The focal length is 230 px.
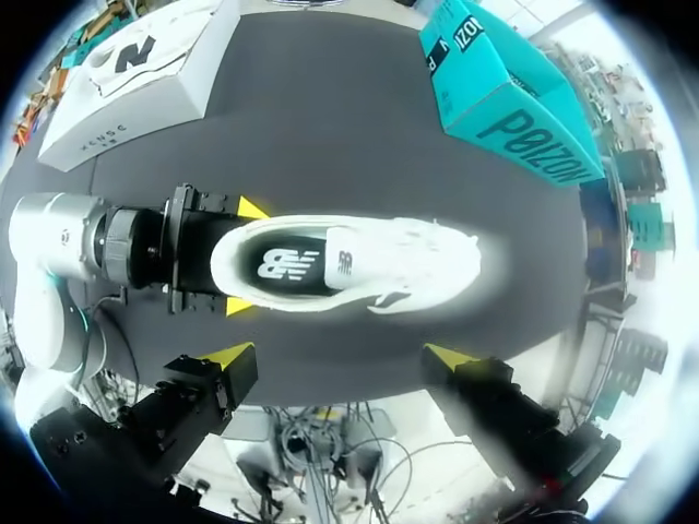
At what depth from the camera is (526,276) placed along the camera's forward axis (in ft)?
1.115

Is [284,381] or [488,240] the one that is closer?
[284,381]

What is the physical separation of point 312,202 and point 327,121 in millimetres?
116

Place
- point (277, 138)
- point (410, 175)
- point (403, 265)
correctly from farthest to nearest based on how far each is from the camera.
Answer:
point (410, 175)
point (277, 138)
point (403, 265)

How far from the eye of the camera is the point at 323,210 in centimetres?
26.8

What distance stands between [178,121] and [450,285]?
0.411m

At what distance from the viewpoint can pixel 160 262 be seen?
0.590 ft

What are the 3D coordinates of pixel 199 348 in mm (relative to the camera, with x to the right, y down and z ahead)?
(-187, 110, 245)

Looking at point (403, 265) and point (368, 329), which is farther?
point (368, 329)

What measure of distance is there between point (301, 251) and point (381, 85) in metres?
0.286

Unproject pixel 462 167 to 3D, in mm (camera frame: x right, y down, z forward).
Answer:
(187, -151, 302)

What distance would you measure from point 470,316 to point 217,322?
35.8cm

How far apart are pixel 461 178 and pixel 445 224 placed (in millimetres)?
84

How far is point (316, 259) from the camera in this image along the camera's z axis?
0.755ft

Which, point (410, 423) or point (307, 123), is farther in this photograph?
point (410, 423)

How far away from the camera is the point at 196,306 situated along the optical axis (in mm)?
205

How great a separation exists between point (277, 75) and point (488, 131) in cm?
32.7

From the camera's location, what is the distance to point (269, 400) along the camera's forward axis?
0.867 feet

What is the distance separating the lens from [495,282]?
0.321 meters

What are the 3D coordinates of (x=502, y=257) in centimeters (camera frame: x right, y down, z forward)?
(27.3, -1.3, 32.3)

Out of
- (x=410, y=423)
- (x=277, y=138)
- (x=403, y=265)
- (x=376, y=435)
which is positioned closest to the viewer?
(x=403, y=265)

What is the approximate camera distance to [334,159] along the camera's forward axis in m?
0.267

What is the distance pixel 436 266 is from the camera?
7.97 inches
